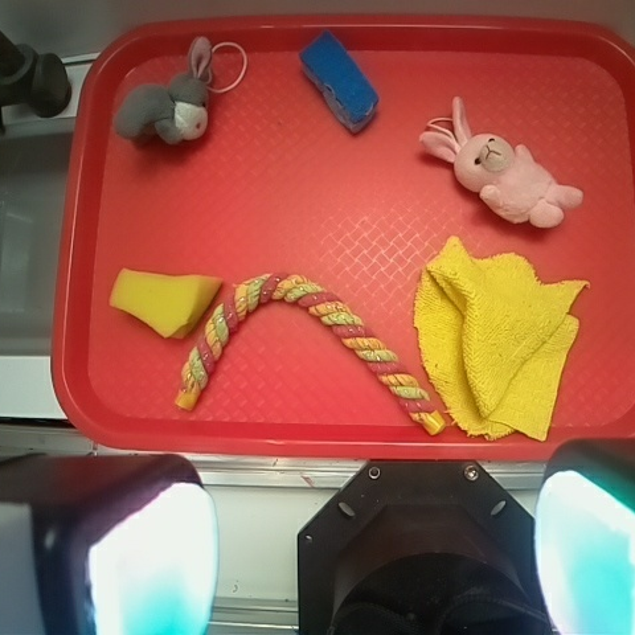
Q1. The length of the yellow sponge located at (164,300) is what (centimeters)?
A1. ~6.4 centimeters

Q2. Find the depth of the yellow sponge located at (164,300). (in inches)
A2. ~11.0 inches

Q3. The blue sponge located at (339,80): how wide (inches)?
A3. ~1.2 inches

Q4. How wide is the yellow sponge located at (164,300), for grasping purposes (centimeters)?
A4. ~4.0 centimeters

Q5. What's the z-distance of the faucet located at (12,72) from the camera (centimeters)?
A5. ~27.8 centimeters

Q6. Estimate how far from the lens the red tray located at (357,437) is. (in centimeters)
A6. ~29.0 centimeters

